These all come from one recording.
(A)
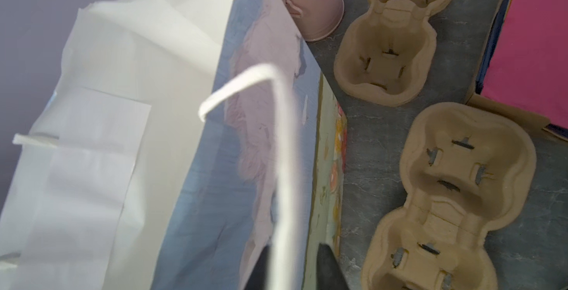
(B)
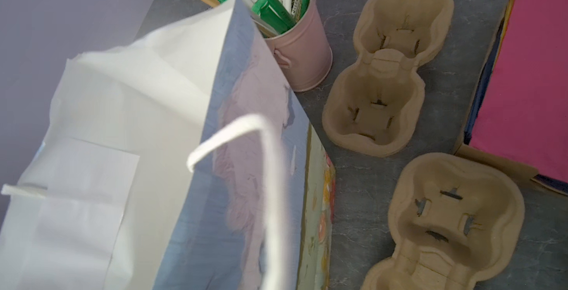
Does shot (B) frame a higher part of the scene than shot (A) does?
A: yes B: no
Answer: A
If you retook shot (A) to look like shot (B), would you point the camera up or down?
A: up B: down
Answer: A
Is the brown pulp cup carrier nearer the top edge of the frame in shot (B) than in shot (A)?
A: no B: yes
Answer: A
